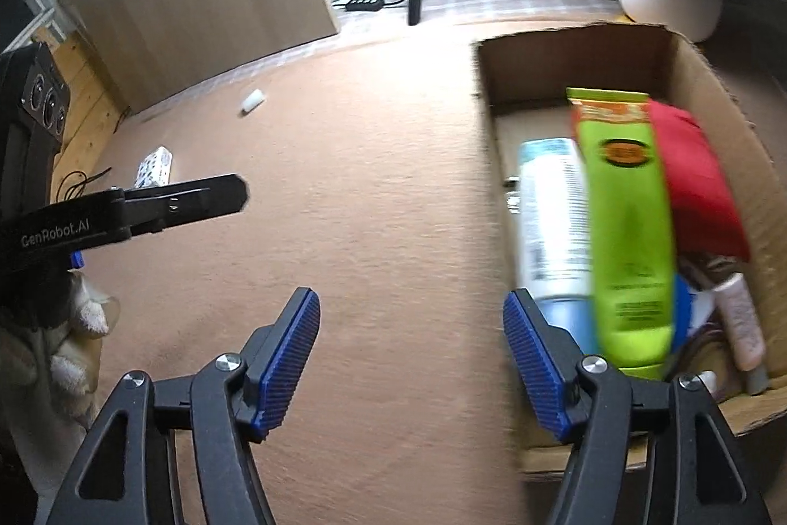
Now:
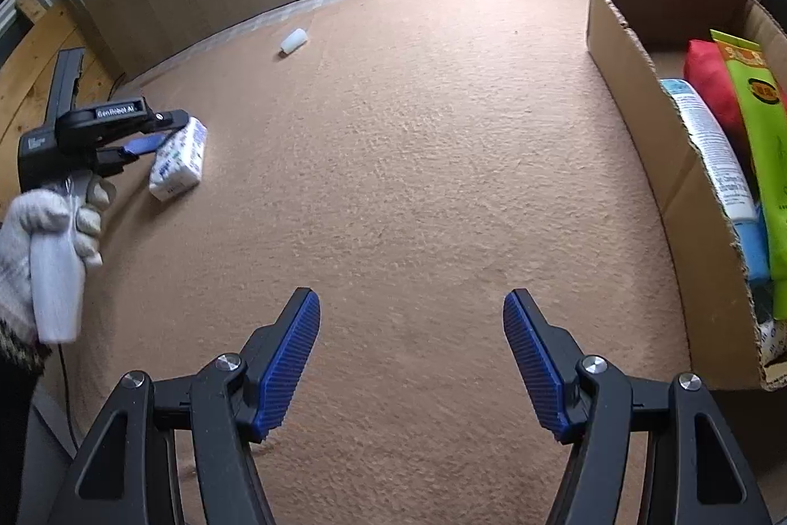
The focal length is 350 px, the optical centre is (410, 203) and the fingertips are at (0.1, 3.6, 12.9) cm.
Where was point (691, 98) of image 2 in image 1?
[562, 160]
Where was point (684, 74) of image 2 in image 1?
[572, 131]
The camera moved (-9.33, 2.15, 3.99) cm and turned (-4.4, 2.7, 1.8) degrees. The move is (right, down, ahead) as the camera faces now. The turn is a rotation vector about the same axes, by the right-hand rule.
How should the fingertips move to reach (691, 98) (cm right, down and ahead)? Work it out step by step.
Match in image 1: (562, 160)
Lens distortion: too large to triangulate
Depth by eye ~ 15.7 cm
Right of the camera ~ 17.4 cm
Down from the camera ~ -6.5 cm
Offset = (right, down, depth) - fingertips = (17.4, -6.5, 15.7) - (0.1, 3.6, 12.9) = (17.3, -10.1, 2.8) cm
Between the fingers? no
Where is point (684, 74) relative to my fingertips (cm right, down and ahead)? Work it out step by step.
Match in image 1: (572, 131)
Lens distortion: too large to triangulate
Depth by eye ~ 17.7 cm
Right of the camera ~ 19.3 cm
Down from the camera ~ -9.1 cm
Offset = (right, down, depth) - fingertips = (19.3, -9.1, 17.7) - (0.1, 3.6, 12.9) = (19.2, -12.7, 4.8) cm
Between the fingers? no
